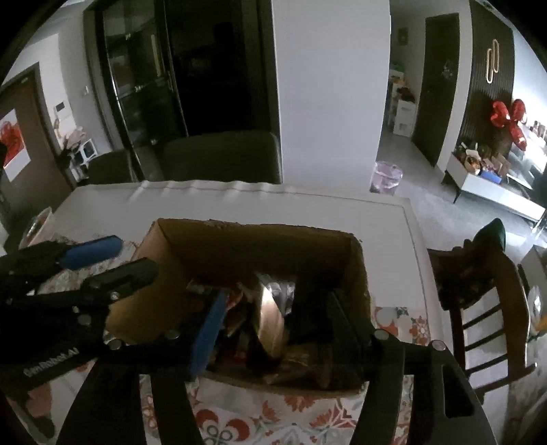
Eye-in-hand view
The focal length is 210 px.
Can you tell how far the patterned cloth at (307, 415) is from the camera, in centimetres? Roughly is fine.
19 cm.
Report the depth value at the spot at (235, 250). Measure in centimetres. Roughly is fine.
24 cm.
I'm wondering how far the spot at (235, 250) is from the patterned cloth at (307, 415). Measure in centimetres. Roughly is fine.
23 cm.
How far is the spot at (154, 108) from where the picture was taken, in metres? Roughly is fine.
1.21 m.
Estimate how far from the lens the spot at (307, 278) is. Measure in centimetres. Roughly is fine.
25 cm.
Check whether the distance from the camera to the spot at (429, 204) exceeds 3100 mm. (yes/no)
No.
